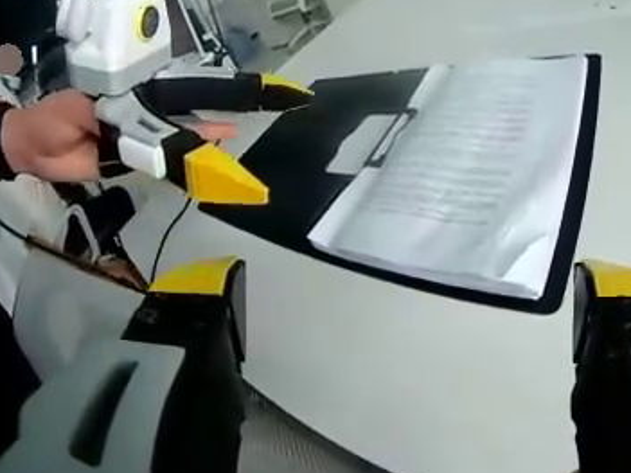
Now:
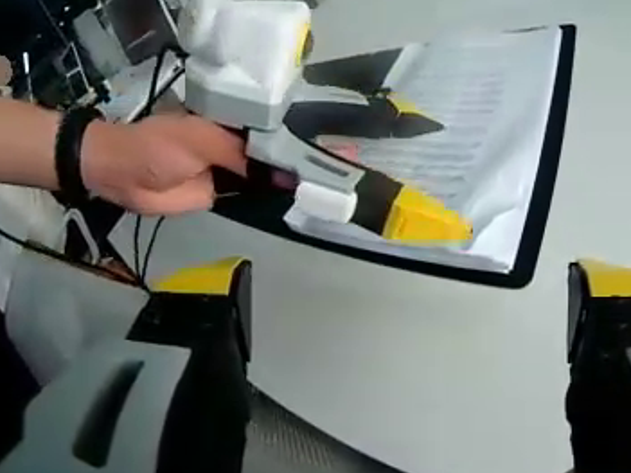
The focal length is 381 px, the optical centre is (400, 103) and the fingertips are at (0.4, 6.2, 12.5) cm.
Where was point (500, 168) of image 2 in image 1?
[531, 197]
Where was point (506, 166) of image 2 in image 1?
[536, 194]
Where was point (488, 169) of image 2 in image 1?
[518, 197]
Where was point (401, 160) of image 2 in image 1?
[432, 185]
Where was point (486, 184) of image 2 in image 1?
[517, 212]
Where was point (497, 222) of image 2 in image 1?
[529, 250]
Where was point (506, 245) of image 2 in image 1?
[536, 272]
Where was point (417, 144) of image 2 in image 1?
[447, 169]
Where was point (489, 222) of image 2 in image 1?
[522, 250]
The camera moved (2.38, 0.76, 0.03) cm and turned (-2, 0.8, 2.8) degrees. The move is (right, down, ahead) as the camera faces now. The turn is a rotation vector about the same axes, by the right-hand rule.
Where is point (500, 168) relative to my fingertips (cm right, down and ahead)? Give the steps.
Match in image 1: (531, 197)
Lens distortion: too large to triangulate
Depth ≈ 27.6 cm
Right of the camera ≈ 7.5 cm
Down from the camera ≈ 4.9 cm
From the fingertips = (right, down, depth) - fingertips = (7.5, 4.9, 27.6) - (0.4, 6.2, 12.5) = (7.1, -1.3, 15.1) cm
Would closing now pinch that exact spot? no
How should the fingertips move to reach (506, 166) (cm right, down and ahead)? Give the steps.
Match in image 1: (536, 194)
Lens distortion: too large to triangulate
Depth ≈ 27.5 cm
Right of the camera ≈ 7.9 cm
Down from the camera ≈ 4.7 cm
From the fingertips = (right, down, depth) - fingertips = (7.9, 4.7, 27.5) - (0.4, 6.2, 12.5) = (7.5, -1.5, 15.0) cm
Would closing now pinch that exact spot? no
